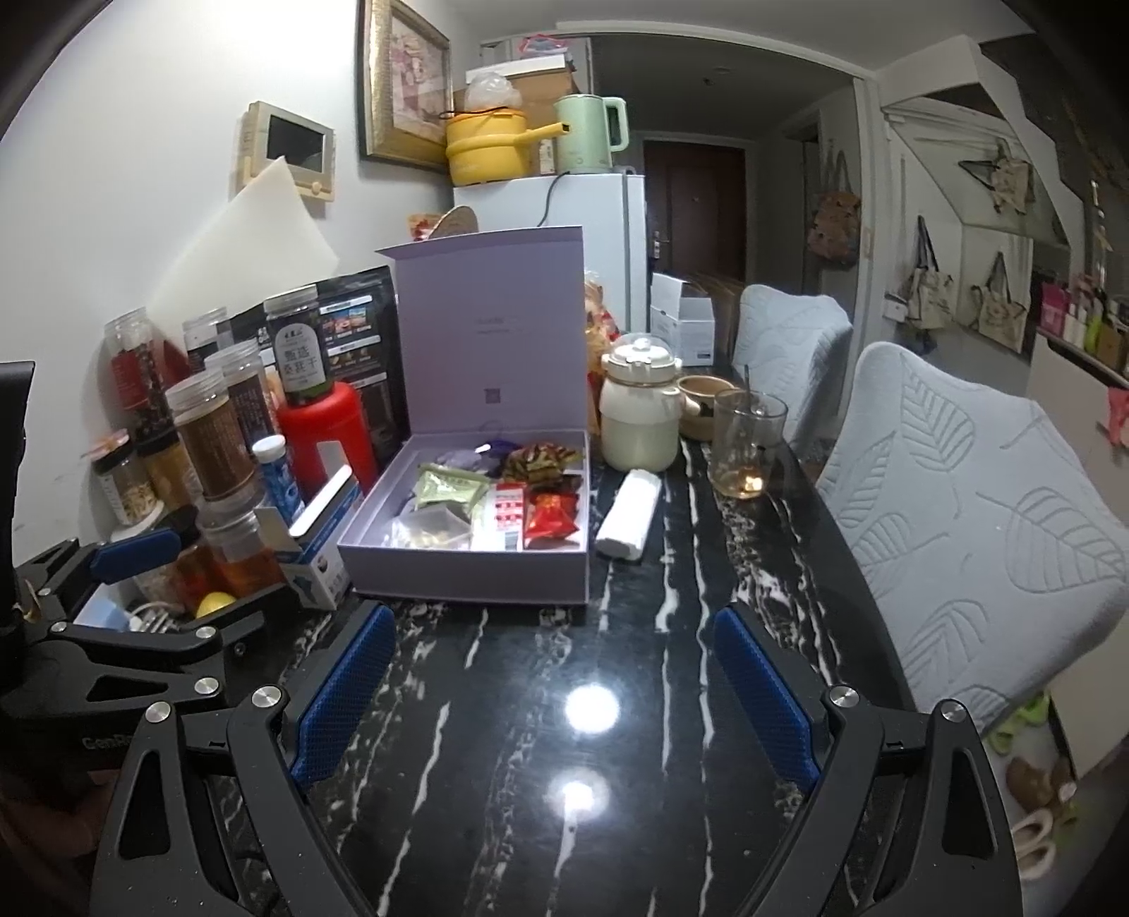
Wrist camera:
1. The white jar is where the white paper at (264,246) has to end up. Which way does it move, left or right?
right
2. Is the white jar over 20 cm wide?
no
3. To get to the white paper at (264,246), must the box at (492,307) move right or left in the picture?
left
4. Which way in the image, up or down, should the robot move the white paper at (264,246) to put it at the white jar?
down
